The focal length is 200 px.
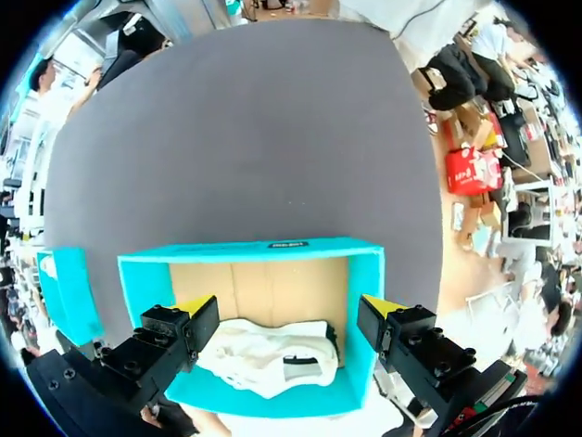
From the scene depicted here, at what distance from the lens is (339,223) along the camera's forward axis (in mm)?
344

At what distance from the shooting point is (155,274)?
29.1cm

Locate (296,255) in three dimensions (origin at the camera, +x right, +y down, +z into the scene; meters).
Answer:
(0.005, 0.039, 0.204)

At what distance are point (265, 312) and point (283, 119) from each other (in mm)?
371

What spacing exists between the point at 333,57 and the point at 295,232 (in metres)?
0.43

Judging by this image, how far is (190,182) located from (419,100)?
1.854 ft

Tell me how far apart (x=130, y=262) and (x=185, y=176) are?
200 mm

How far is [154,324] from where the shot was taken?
0.06m

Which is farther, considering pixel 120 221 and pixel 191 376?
pixel 120 221

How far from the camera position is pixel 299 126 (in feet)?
1.15

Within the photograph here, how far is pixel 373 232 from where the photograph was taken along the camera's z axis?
0.34 meters

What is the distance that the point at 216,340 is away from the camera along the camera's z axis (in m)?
0.28

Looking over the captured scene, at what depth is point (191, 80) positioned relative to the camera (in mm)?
356

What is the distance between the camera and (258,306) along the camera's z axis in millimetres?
336

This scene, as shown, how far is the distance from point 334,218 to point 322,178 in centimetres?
7.5

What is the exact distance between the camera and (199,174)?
0.35 metres

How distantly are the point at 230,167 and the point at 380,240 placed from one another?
1.033 feet

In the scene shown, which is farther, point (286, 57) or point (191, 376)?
point (286, 57)

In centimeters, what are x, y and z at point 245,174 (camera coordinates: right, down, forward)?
(-8.4, -8.0, 34.8)

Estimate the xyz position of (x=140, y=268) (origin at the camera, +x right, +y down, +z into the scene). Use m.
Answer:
(-0.255, 0.083, 0.253)
